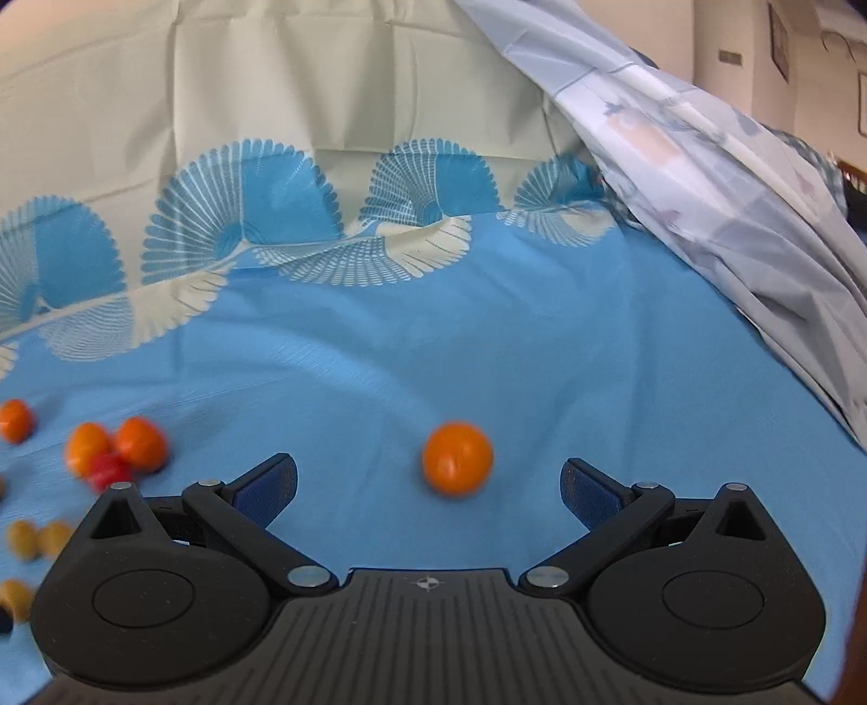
**Give me the range from the camera to the lone orange fruit. (in cm)**
18.8

**Can you estimate how wide the lone orange fruit actually is in cm?**
3.5

**At what distance from the camera does the pale crumpled sheet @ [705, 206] appear in cm?**
43.9

